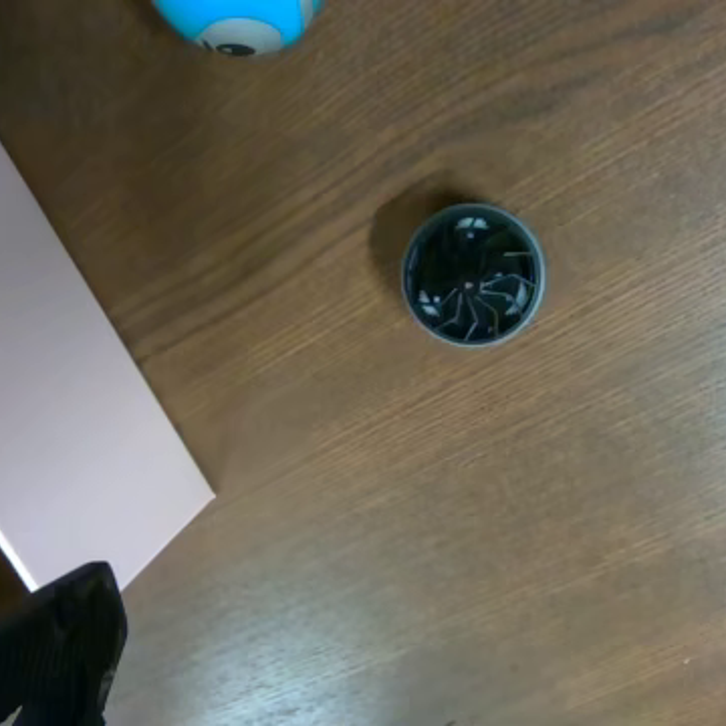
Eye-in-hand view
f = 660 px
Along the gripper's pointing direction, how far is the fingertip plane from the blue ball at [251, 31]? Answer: Approximately 15.8 cm
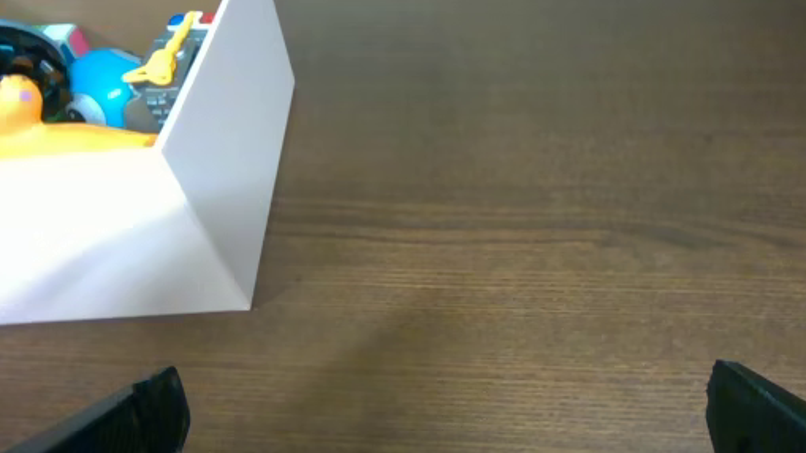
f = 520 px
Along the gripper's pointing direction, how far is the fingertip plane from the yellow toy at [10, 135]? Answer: Approximately 15.5 cm
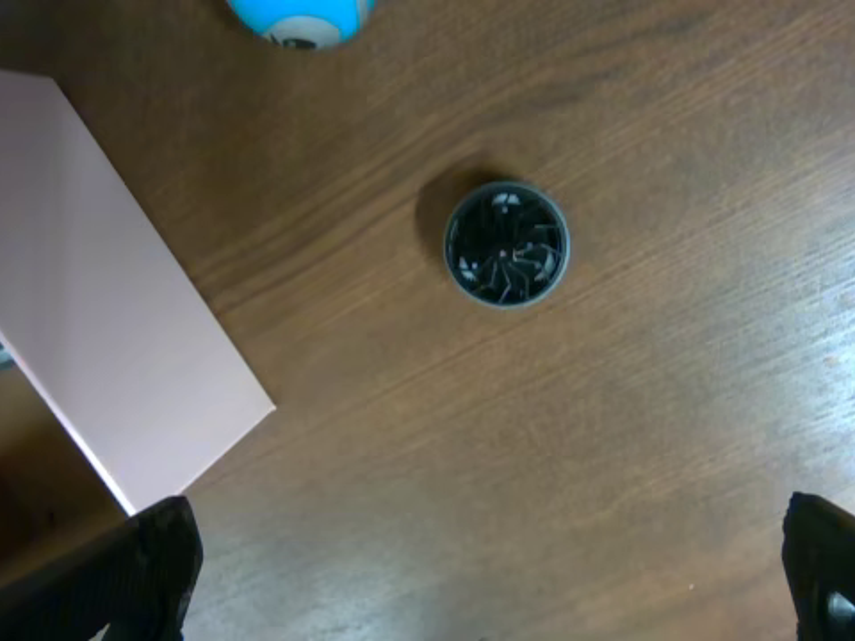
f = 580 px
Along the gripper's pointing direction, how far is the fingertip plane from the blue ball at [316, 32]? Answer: Approximately 16.1 cm
